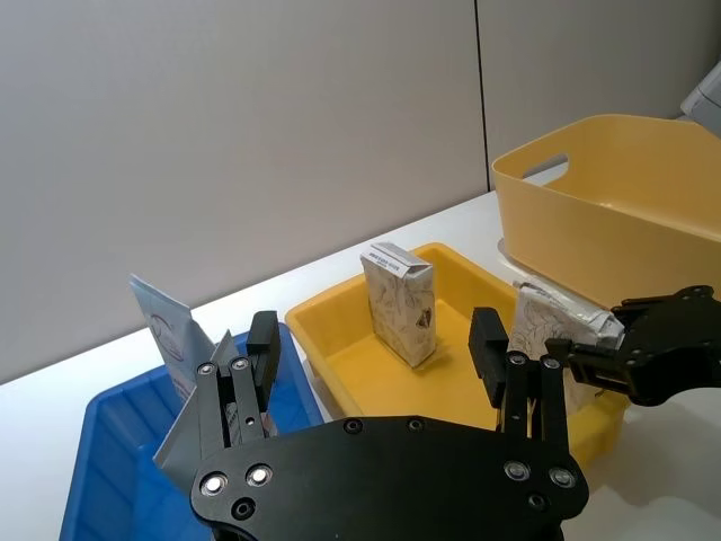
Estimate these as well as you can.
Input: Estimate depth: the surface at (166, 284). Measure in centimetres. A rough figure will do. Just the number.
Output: 55
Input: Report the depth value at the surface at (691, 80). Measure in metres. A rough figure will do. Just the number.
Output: 0.79
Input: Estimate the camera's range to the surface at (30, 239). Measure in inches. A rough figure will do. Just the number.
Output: 18
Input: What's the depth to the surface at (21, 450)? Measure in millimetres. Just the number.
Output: 423
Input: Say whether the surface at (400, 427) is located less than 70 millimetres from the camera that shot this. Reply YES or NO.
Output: NO
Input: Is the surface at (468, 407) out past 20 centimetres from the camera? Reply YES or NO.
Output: YES
